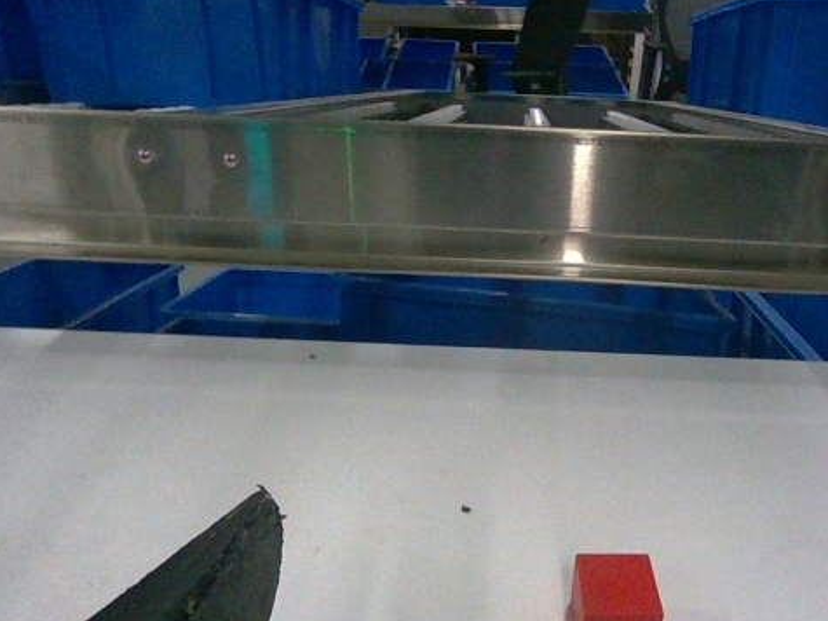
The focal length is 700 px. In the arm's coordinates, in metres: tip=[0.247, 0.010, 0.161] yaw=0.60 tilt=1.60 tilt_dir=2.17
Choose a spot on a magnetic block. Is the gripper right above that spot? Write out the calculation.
Magnetic block: at (616, 606)
Spot straight below the gripper: below the image
Error right in the image ≈ 0.040 m
Error up in the image ≈ 0.137 m
Image right, in the arm's axes = (cos(yaw), sin(yaw)) = (cos(0.60), sin(0.60)) = (0.825, 0.565)
Image up, in the arm's axes = (-sin(yaw), cos(yaw)) = (-0.565, 0.825)
Move = error right * image right + error up * image up = 0.040 * (0.825, 0.565) + 0.137 * (-0.565, 0.825) = (-0.044, 0.136) m
Goal = tip + move = (0.247, 0.010) + (-0.044, 0.136) = (0.203, 0.146) m
Distance to move = sqrt((-0.044)^2 + 0.136^2) = 0.143 m
Lined up (within 0.02 m)? 0.143 >= 0.02, so no
